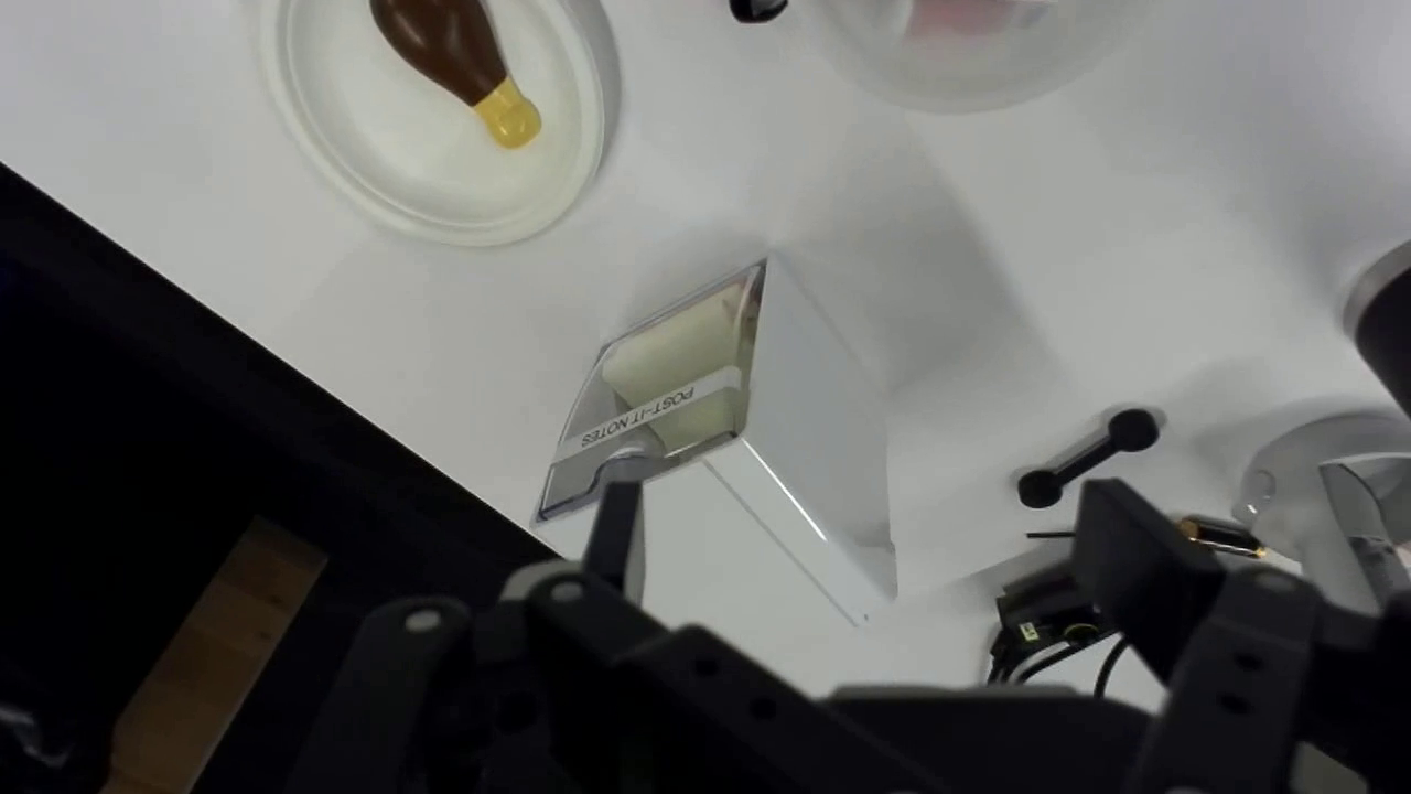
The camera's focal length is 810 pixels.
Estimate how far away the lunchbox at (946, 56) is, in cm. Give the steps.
Real size ~ 9.5 cm
Edge pixels: (831, 56), (1103, 56)
Size in the image = 1103 - 831 = 272 px
Distance = focal length * real size / size in the image = 810 * 9.5 / 272 = 28.3 cm
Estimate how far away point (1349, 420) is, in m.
0.419
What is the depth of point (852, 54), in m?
0.271
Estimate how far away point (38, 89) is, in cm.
39.9
